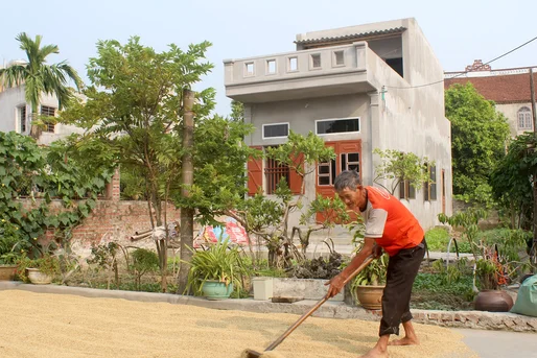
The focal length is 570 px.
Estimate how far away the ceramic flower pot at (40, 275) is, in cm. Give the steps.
Opposite edges: (26, 275), (51, 276)
True size ≈ 35.9 cm
Apparent size = √((51 - 26)² + (276 - 275)²) = 25 px
Distance = focal length × true size / apparent size = 570 × 35.9 / 25 = 818.5 cm
